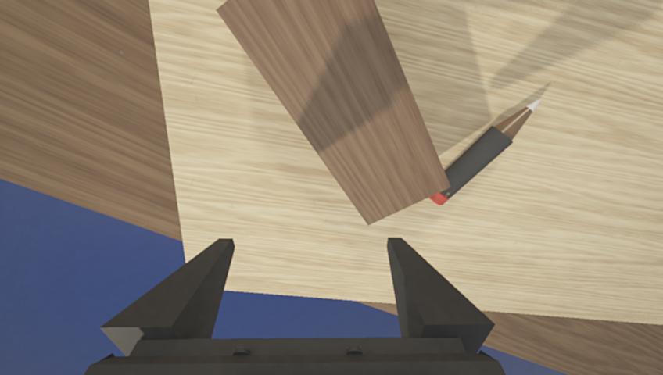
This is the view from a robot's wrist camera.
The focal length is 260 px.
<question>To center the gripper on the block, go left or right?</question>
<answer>right</answer>
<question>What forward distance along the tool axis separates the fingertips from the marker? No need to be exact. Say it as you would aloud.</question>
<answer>fifty-six millimetres</answer>
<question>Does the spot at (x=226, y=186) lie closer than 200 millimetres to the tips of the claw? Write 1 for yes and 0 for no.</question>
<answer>1</answer>
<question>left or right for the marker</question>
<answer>right</answer>
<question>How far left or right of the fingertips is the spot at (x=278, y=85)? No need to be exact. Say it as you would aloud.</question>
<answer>fourteen millimetres to the left</answer>
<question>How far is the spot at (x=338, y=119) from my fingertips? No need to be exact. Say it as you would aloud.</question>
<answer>sixty-four millimetres</answer>
